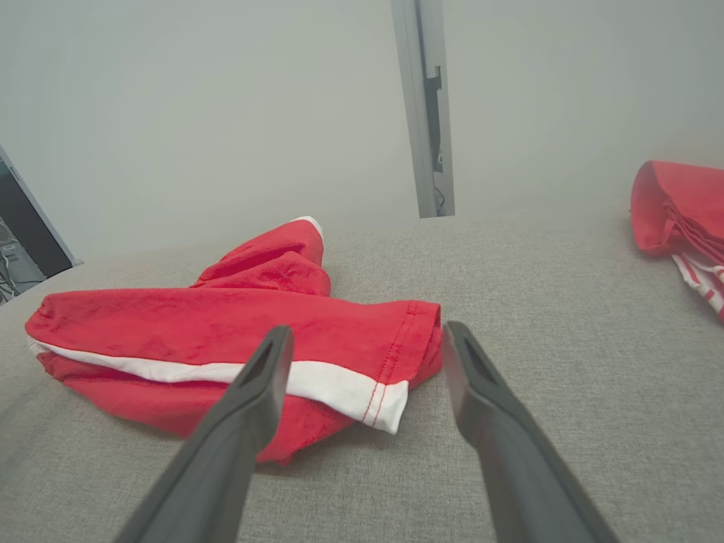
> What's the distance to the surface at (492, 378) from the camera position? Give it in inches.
Its depth is about 3.3 inches.
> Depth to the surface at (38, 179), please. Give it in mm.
Around 897 millimeters.
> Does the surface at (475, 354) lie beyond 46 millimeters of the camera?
yep
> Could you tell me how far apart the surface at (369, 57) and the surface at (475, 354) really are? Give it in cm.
I get 65.3 centimeters.
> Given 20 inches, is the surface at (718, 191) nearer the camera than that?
yep
